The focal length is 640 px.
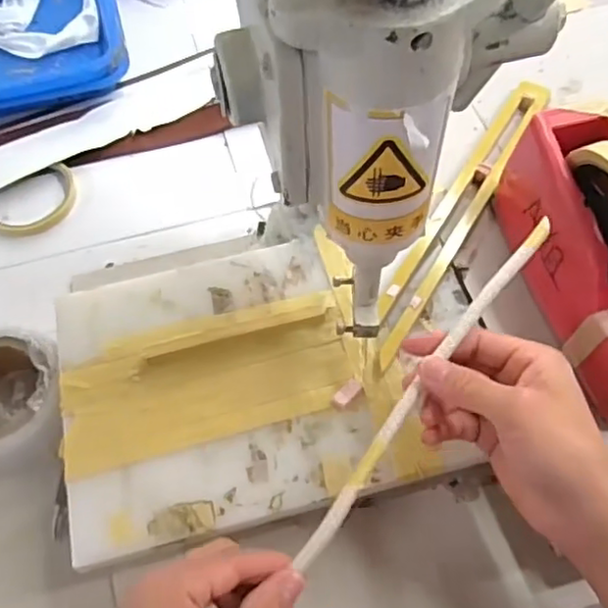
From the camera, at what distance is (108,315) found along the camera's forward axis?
473 millimetres

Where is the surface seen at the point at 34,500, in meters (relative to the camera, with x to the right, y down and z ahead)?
(-0.190, 0.139, 0.454)

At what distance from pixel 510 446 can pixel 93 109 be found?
523 mm

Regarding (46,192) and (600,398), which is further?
(46,192)

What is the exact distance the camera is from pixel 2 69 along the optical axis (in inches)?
26.19

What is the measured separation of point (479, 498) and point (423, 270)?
0.170 meters

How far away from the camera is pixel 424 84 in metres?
0.235

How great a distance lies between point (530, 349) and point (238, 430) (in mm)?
192

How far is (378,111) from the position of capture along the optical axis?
0.806 feet

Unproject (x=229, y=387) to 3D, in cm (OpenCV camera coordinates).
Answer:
(-5.1, 5.8, 44.1)

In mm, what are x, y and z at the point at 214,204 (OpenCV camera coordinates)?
(-84, -93, 600)

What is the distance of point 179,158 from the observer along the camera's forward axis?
0.627 meters

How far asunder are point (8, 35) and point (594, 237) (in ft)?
2.004

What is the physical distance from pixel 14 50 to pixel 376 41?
580 millimetres

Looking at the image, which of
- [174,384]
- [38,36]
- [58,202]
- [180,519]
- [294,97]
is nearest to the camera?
[294,97]

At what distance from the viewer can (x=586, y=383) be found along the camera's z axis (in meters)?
0.427

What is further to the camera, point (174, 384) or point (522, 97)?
point (522, 97)

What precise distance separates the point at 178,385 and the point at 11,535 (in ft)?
0.519

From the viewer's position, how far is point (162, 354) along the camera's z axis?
447mm

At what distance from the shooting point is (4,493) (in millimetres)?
459

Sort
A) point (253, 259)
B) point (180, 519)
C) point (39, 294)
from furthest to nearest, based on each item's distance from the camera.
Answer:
point (39, 294) > point (253, 259) > point (180, 519)

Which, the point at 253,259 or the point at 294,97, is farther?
the point at 253,259

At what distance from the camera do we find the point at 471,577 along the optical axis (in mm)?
434
